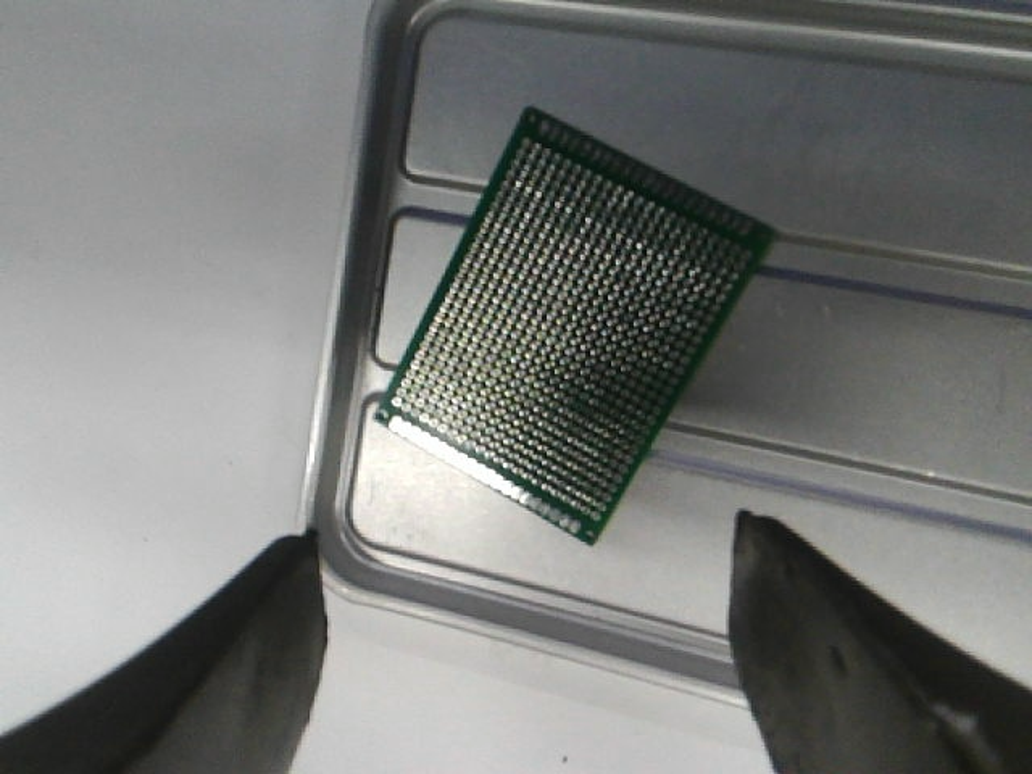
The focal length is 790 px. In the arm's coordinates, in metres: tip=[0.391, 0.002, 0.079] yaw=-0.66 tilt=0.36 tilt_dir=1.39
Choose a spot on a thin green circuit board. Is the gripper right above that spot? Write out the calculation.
Thin green circuit board: pixel (597, 274)
Spot straight below the gripper: (578, 497)
Error right in the image ≈ 0.005 m
Error up in the image ≈ 0.051 m
Image right, in the arm's axes = (cos(yaw), sin(yaw)) = (cos(-0.66), sin(-0.66)) = (0.790, -0.613)
Image up, in the arm's axes = (-sin(yaw), cos(yaw)) = (0.613, 0.790)
Move = error right * image right + error up * image up = 0.005 * (0.790, -0.613) + 0.051 * (0.613, 0.790) = (0.035, 0.037) m
Target = tip + move = (0.391, 0.002) + (0.035, 0.037) = (0.426, 0.039) m
Length of the move = sqrt(0.035^2 + 0.037^2) = 0.051 m
Lined up (within 0.02 m)? 0.051 >= 0.02, so no
